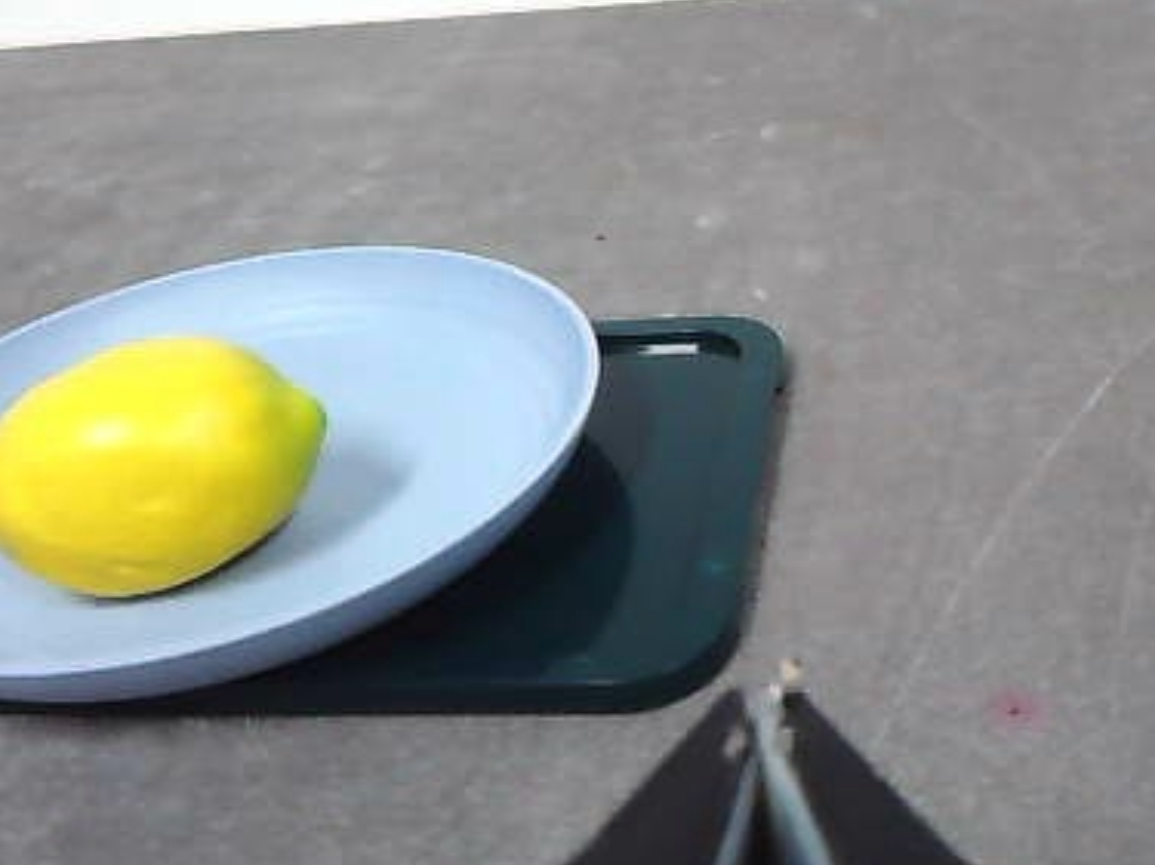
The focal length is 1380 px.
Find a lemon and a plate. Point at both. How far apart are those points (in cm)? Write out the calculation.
Lemon: pixel (146, 466), depth ≈ 31.0 cm
Plate: pixel (445, 383), depth ≈ 39.7 cm
Offset across the image ≈ 5.2 cm
Depth offset = 39.7 − 31.0 = 8.7 cm
Total distance = √(offset across the image² + depth offset²) = √(5.2² + 8.7²) = 10.1 cm
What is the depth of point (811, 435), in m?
0.384
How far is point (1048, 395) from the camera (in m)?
0.388
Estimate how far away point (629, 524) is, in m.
0.351
